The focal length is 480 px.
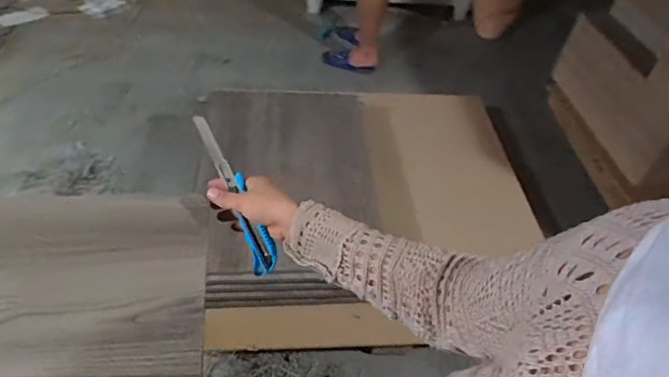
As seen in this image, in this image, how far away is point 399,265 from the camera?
48.2 cm

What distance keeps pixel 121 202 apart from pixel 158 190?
151.5cm

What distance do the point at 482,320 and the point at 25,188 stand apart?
1853 millimetres

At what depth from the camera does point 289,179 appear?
2129mm

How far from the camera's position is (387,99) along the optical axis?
7.643 feet

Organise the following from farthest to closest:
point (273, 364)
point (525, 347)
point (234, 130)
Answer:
1. point (234, 130)
2. point (273, 364)
3. point (525, 347)

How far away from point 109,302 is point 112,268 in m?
0.04

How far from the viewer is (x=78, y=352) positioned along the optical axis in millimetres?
467

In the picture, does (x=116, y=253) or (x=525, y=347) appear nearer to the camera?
(x=525, y=347)

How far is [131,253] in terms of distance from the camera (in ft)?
1.78

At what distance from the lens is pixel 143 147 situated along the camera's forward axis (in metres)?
2.06

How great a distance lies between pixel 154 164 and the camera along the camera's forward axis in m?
2.07

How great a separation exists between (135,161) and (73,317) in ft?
5.61

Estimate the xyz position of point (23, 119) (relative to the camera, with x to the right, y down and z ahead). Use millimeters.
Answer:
(-1327, -294, 2038)

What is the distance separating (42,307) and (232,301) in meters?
0.89

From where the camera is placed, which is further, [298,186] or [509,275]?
[298,186]

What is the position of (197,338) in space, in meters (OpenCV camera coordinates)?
(-0.141, 0.154, 0.490)

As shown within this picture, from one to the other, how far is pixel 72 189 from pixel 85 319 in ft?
4.95

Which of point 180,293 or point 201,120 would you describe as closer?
point 180,293

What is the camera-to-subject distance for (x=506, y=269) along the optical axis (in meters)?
0.37

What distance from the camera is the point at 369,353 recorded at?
1.49 meters

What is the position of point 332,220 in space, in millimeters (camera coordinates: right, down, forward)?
(-2, 36, 526)

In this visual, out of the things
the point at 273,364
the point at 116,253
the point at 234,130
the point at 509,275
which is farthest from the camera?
the point at 234,130
